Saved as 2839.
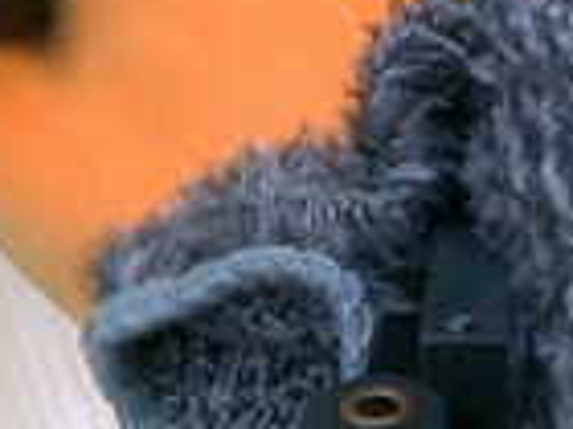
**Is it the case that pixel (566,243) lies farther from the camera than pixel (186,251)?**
no

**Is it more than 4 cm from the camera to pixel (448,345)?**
yes

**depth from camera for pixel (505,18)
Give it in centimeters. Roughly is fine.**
That's 8 cm.

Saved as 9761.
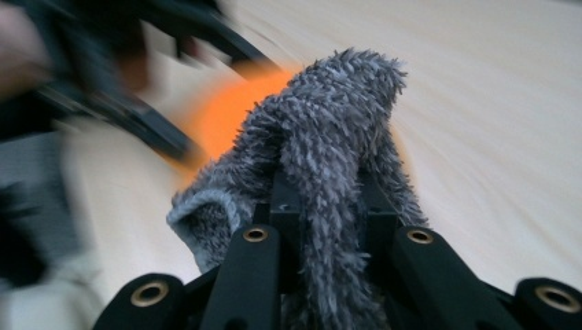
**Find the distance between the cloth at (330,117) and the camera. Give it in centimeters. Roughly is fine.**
That's 7 cm.

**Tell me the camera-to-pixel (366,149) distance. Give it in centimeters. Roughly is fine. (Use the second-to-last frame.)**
Approximately 9 cm.

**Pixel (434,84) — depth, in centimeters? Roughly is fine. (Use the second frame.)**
30 cm.

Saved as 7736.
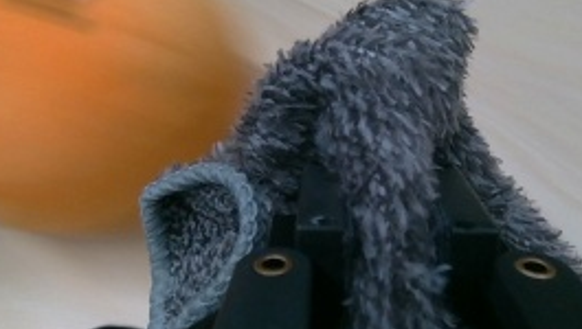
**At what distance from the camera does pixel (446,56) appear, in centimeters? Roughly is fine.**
8 cm, roughly.

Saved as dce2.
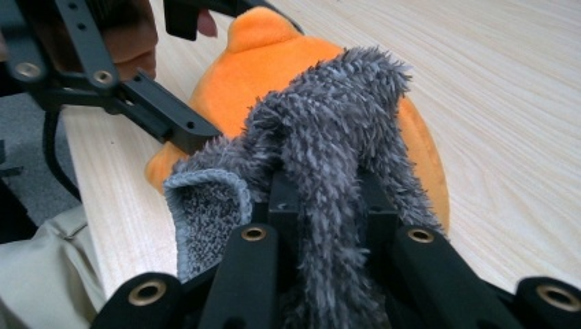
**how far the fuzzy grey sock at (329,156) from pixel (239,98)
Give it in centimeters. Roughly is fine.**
Just about 6 cm.

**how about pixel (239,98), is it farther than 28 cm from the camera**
no

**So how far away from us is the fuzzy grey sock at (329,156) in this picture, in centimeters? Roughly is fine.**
Around 7 cm.

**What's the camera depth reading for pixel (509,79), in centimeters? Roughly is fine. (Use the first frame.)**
I'd estimate 8 cm.

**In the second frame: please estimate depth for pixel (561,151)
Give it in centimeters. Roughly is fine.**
I'd say 23 cm.

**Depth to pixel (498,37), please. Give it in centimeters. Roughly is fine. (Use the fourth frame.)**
Pixel (498,37) sits about 32 cm away.

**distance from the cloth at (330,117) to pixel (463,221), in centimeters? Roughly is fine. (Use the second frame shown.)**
Roughly 17 cm in a straight line.

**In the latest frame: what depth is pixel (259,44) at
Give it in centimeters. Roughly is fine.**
Depth: 13 cm.

